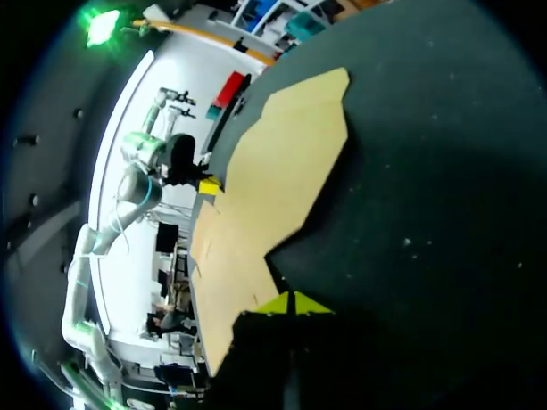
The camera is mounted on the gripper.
d_depth(the spot at pixel [251, 127], the spot at pixel [226, 300]) ... 12.2 cm
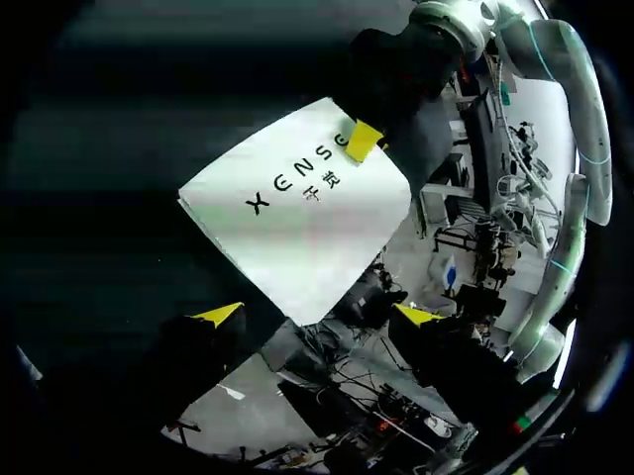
d_depth(the spot at pixel [258, 394], the white lid located at [297, 227]) ... 100.6 cm
